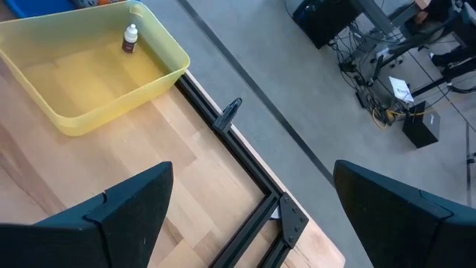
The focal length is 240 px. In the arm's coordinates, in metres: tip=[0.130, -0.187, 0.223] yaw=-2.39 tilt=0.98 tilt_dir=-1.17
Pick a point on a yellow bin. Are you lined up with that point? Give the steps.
Yellow bin: pixel (88, 81)
Going straight down, the gripper lands at: (156, 235)
Error right in the image ≈ -0.123 m
Error up in the image ≈ 0.185 m
Image right, in the arm's axes = (cos(yaw), sin(yaw)) = (cos(-2.39), sin(-2.39)) = (-0.731, -0.683)
Image up, in the arm's axes = (-sin(yaw), cos(yaw)) = (0.683, -0.731)
Move = error right * image right + error up * image up = -0.123 * (-0.731, -0.683) + 0.185 * (0.683, -0.731) = (0.216, -0.051) m
New position = tip + move = (0.130, -0.187) + (0.216, -0.051) = (0.346, -0.238) m
Distance to move = sqrt(0.216^2 + (-0.051)^2) = 0.222 m
Lined up (within 0.02 m)? 0.222 >= 0.02, so no
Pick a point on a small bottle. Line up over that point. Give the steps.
Small bottle: pixel (129, 41)
Going straight down, the gripper lands at: (156, 235)
Error right in the image ≈ -0.088 m
Error up in the image ≈ 0.255 m
Image right, in the arm's axes = (cos(yaw), sin(yaw)) = (cos(-2.39), sin(-2.39)) = (-0.731, -0.683)
Image up, in the arm's axes = (-sin(yaw), cos(yaw)) = (0.683, -0.731)
Move = error right * image right + error up * image up = -0.088 * (-0.731, -0.683) + 0.255 * (0.683, -0.731) = (0.238, -0.126) m
New position = tip + move = (0.130, -0.187) + (0.238, -0.126) = (0.368, -0.313) m
Distance to move = sqrt(0.238^2 + (-0.126)^2) = 0.269 m
Lined up to begin with (within 0.02 m)? 0.269 >= 0.02, so no
